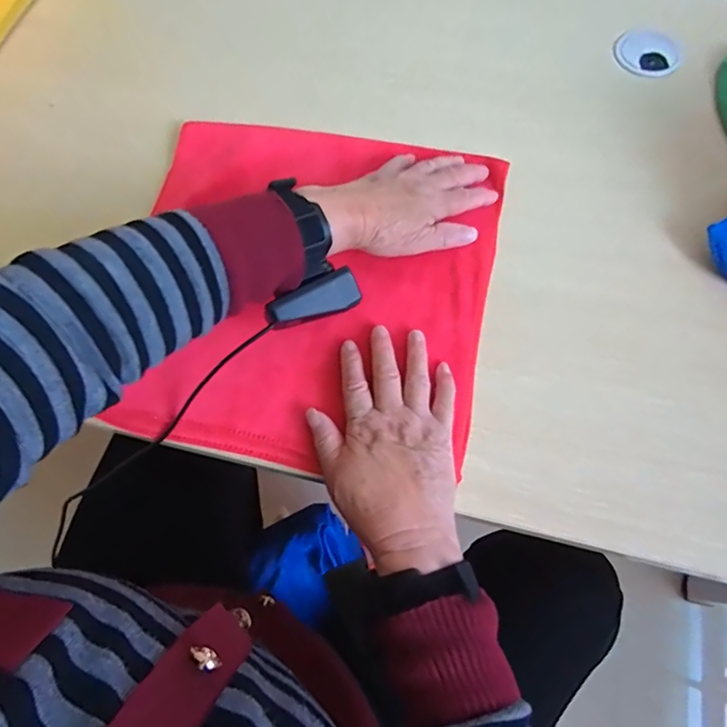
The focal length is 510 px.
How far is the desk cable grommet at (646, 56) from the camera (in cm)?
52.4
